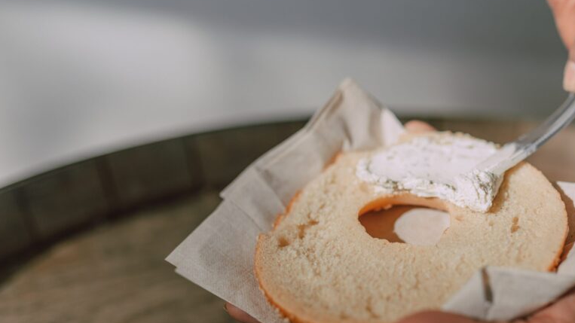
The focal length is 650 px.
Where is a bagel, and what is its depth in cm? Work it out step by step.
Position in the image: (386, 271)
Endpoints: (257, 278), (565, 216)
Apparent size = √((565 - 257)² + (278 - 216)²) = 314 px
Physical size ≈ 11.2 cm
Depth = focal length · physical size / apparent size = 650 · 11.2 / 314 = 23.2 cm
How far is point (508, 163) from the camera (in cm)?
25.5
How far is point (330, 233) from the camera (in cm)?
24.5
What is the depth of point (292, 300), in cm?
22.0
